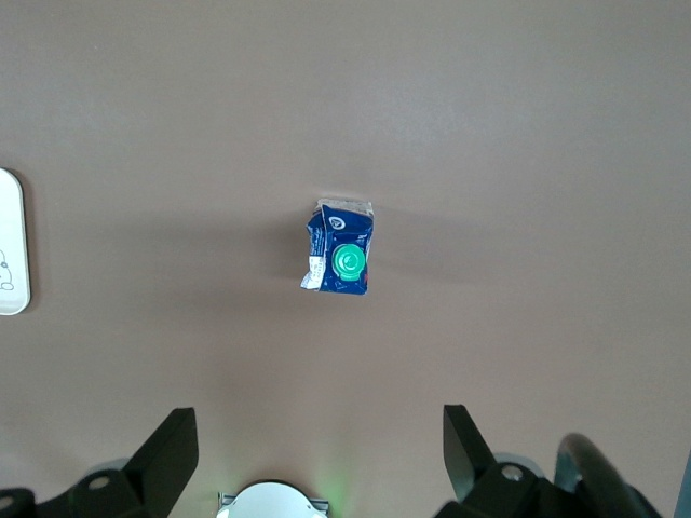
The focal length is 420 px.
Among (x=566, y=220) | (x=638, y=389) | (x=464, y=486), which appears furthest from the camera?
(x=638, y=389)

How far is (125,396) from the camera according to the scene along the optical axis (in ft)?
2.190

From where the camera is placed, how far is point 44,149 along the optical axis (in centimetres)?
58.0

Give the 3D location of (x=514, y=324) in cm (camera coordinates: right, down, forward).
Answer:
(25.0, 9.6, 62.6)

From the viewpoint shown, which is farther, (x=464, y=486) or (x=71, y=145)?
(x=71, y=145)

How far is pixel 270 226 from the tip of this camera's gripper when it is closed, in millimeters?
460

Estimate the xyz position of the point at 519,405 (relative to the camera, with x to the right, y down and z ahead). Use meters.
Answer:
(0.272, 0.229, 0.657)

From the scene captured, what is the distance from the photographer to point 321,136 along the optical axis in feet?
1.869

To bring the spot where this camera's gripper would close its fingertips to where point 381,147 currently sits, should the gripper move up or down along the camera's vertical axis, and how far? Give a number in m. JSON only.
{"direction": "up", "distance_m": 0.215}

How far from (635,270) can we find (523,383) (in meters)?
0.234

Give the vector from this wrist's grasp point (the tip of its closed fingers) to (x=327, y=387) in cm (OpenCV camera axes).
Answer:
(-2.1, 14.0, 49.3)

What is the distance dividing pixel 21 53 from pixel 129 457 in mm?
626

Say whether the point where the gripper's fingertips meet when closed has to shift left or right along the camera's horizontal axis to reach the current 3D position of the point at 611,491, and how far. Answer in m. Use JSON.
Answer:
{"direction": "right", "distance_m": 0.070}

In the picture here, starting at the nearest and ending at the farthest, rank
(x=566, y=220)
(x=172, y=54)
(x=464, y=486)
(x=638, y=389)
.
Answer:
(x=464, y=486), (x=172, y=54), (x=566, y=220), (x=638, y=389)

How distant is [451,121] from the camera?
22.12 inches

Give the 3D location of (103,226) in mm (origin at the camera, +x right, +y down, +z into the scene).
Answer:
(-357, -50, 604)

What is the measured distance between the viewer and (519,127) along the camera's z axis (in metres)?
0.562

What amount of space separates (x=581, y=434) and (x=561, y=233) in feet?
1.096

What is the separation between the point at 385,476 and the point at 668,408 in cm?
46.3

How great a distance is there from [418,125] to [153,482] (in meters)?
0.532

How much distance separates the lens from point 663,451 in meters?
0.671

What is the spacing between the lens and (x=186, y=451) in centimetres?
13.9

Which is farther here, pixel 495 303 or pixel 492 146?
pixel 495 303

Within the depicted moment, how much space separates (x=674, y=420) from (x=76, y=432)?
38.17 inches

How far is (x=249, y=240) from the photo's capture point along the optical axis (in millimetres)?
604

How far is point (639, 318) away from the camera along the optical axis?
2.036 ft
